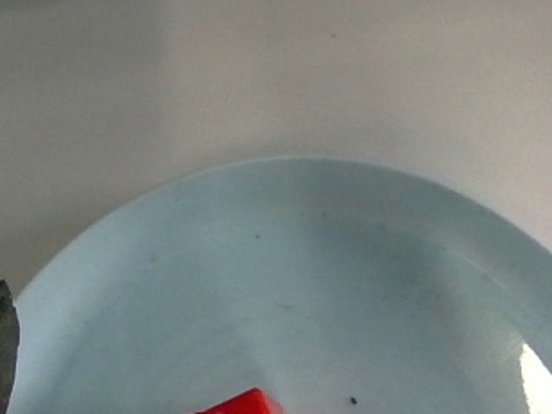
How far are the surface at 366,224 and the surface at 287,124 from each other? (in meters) approx. 0.045 m
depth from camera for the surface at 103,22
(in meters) approx. 0.255 m
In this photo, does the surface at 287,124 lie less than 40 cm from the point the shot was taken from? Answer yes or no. yes
